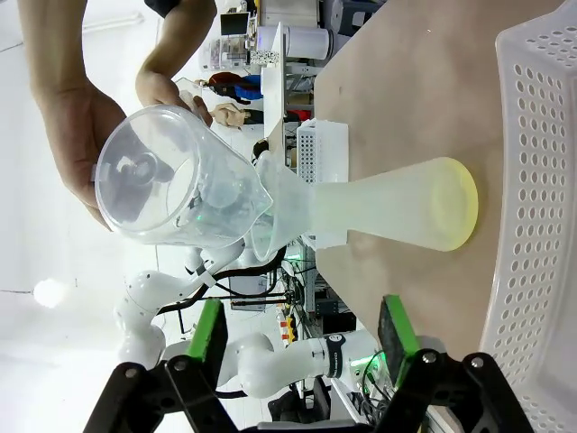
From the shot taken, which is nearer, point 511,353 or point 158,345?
point 511,353

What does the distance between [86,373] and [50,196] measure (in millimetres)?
2432

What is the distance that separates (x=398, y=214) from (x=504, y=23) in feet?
0.73

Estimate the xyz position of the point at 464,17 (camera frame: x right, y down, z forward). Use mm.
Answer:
(191, -223, 275)

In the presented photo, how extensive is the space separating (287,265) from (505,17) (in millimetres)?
1899

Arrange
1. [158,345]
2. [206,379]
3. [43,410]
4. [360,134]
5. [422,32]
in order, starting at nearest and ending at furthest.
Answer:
1. [206,379]
2. [422,32]
3. [360,134]
4. [158,345]
5. [43,410]

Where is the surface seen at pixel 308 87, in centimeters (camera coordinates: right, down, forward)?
(23.1, -178.5, 413.5)

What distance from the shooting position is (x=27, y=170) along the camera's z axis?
3.51 m

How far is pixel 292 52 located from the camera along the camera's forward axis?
3193 mm

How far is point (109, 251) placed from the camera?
401.1cm

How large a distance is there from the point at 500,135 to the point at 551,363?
212 mm

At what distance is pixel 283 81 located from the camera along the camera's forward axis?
1.59m

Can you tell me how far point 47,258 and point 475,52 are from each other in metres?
5.19

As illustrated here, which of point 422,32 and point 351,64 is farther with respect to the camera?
point 351,64

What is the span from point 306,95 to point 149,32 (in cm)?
238.7

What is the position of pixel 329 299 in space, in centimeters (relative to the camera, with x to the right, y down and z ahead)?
(24.3, 50.7, 203.9)

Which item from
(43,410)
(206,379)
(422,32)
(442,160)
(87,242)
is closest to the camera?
(206,379)

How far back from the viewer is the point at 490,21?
0.24 metres

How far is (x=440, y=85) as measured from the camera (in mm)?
347

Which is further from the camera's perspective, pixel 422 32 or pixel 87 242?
pixel 87 242

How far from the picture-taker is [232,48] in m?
3.97

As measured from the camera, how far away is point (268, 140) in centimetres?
244.2

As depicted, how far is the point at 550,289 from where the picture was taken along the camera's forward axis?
192 millimetres
